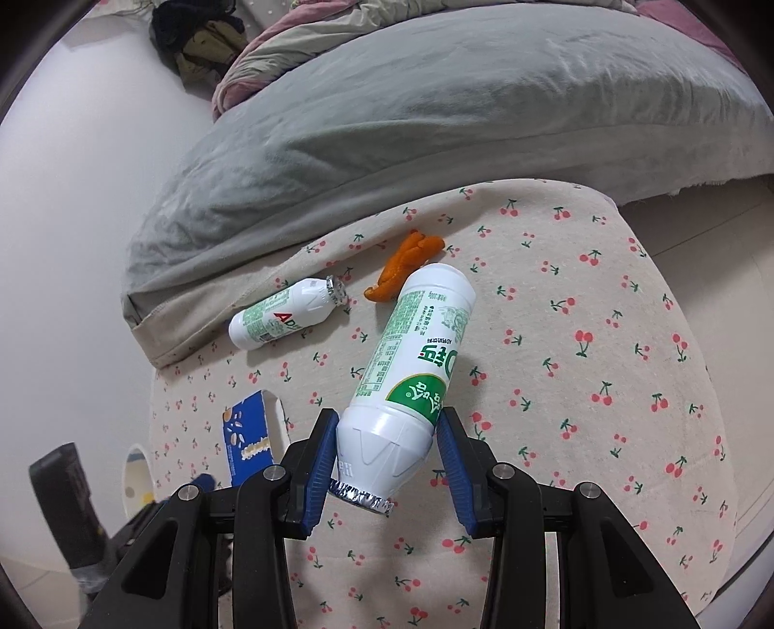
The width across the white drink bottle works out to 0.033 m.
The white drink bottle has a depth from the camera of 0.113 m.
